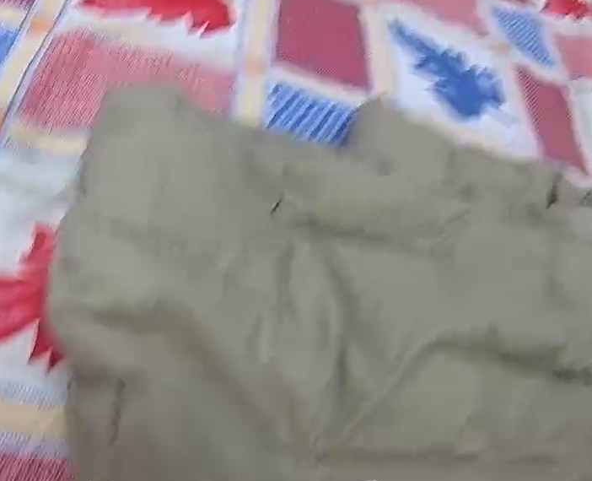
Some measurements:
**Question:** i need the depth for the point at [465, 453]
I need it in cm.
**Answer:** around 26.3 centimeters

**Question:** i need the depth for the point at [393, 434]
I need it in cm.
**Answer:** around 25.6 centimeters

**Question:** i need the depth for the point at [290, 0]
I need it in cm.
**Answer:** around 49.4 centimeters

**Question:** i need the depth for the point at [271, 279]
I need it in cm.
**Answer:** around 28.1 centimeters

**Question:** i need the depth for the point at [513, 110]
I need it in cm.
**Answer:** around 53.9 centimeters

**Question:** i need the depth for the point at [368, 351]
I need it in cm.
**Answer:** around 28.0 centimeters

